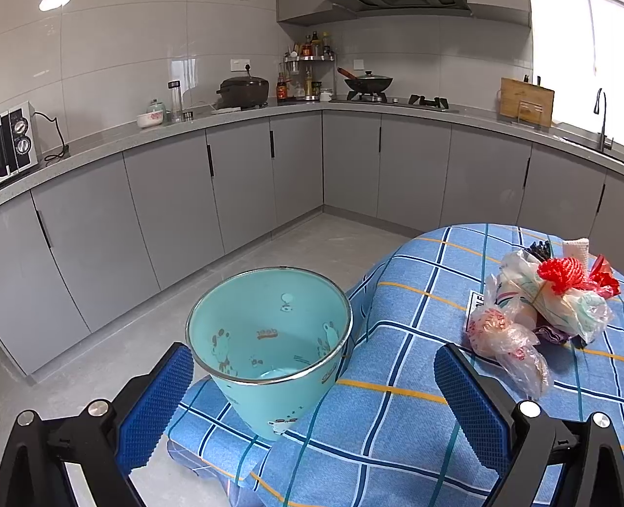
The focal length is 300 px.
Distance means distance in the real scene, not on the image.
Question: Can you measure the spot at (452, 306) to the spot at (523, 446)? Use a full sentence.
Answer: The distance separating the spot at (452, 306) and the spot at (523, 446) is roughly 0.342 metres.

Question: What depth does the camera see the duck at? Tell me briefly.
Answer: The camera can't see the duck from here.

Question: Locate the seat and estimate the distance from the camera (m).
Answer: I'd need a view that shows the seat, and this one doesn't.

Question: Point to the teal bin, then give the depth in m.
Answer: (269, 347), 0.537 metres

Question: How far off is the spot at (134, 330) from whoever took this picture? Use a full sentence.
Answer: The spot at (134, 330) has a depth from the camera of 1.151 metres.

